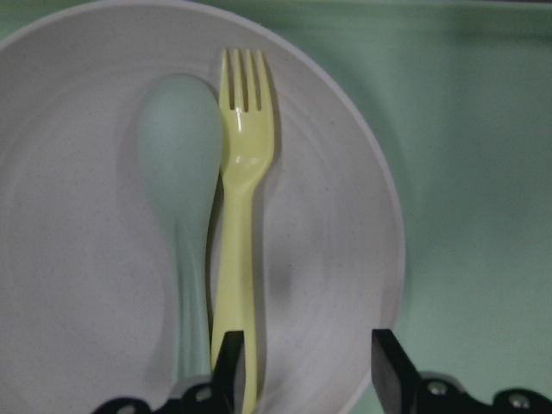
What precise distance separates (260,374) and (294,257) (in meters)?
0.060

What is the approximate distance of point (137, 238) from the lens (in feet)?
0.606

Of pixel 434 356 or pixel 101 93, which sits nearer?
pixel 101 93

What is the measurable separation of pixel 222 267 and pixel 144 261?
3.7 centimetres

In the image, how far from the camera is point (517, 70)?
0.181m

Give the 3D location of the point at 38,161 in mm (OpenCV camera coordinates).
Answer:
(-106, -21, 177)

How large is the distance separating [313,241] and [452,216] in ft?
0.217

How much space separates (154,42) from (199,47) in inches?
0.71

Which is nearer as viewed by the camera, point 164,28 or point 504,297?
point 164,28

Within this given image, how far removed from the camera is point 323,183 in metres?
0.180

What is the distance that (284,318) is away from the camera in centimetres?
19.2

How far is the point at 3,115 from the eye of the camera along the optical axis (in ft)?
0.538

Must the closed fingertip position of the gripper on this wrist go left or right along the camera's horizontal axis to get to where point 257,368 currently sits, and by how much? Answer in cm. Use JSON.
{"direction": "left", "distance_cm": 2.2}

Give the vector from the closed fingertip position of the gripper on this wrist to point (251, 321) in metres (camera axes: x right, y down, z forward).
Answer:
(-0.024, -0.006, 0.024)

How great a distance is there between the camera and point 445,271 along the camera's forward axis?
7.51 inches

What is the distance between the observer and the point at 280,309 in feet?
0.627

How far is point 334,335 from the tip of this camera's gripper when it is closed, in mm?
33

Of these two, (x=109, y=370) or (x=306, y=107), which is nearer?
(x=306, y=107)

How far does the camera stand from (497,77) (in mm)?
181

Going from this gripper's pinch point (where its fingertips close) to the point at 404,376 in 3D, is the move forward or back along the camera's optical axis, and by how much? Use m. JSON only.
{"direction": "back", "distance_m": 0.041}

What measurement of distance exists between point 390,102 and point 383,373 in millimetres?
114

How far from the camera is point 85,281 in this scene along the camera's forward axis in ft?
0.611

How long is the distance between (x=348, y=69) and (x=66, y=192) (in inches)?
5.45

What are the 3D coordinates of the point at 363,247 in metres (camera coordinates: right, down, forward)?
(0.039, 0.018, 0.180)

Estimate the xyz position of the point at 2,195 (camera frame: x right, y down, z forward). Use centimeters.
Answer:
(-12.2, -0.6, 17.7)
